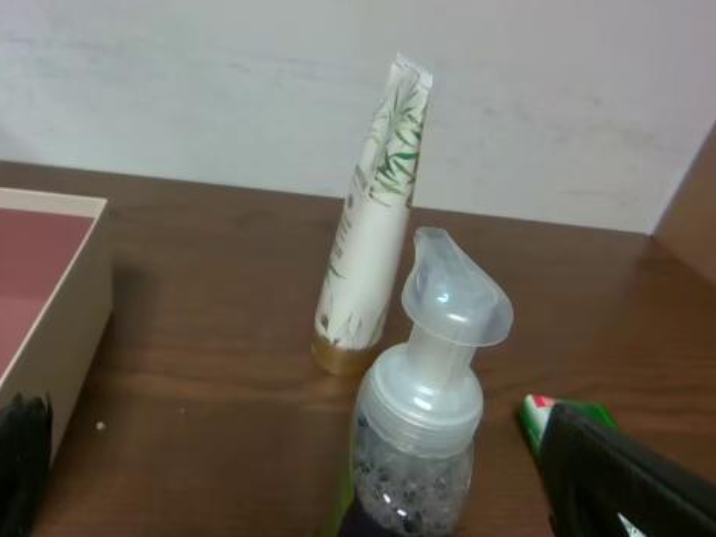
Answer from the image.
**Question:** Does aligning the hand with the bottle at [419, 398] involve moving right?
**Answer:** yep

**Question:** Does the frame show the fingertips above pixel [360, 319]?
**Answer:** nope

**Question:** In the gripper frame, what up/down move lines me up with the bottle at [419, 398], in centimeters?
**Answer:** 4.0 cm down

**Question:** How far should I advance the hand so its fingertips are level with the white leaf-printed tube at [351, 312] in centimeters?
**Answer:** approx. 21.1 cm

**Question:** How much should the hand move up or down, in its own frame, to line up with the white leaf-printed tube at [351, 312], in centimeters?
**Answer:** 9.6 cm down

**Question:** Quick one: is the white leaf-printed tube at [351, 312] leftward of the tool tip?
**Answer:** nope

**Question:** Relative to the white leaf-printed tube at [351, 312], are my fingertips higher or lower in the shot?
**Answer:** lower

